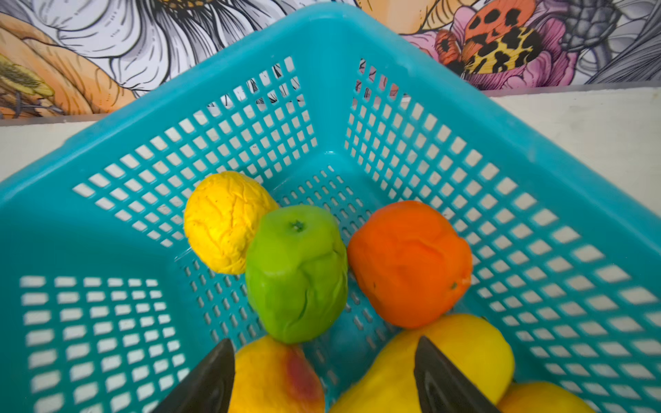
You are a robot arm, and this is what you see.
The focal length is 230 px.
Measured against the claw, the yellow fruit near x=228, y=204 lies left.
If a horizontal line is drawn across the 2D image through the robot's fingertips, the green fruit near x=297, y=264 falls above it.
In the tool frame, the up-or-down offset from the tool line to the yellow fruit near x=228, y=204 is 1 inch up.
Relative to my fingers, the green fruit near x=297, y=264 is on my left.
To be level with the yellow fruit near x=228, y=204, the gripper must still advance 3 inches.
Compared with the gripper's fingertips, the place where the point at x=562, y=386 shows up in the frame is lower.
